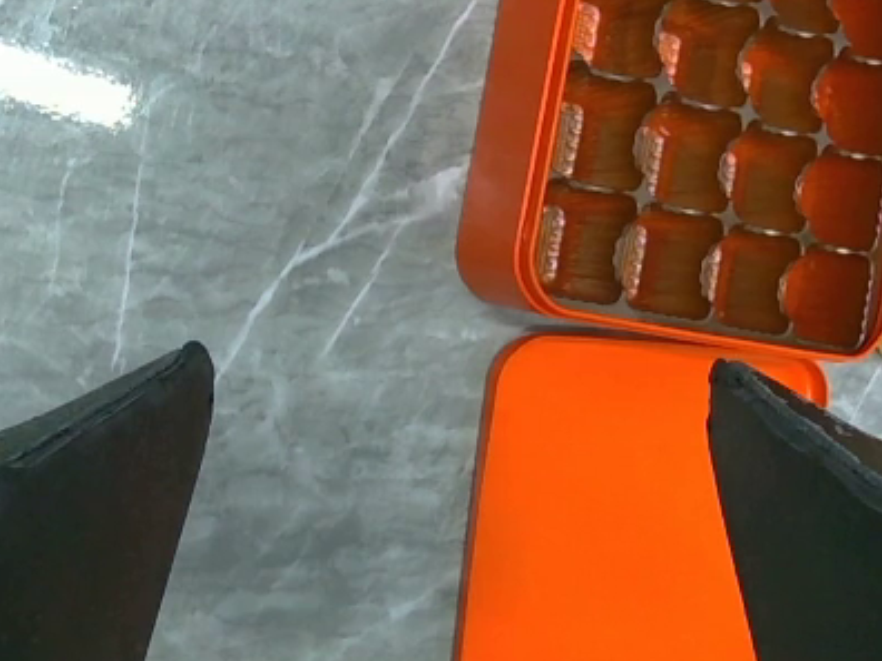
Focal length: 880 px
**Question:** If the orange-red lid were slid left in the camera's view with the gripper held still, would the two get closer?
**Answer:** Yes

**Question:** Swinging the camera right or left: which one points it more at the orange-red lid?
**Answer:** Right

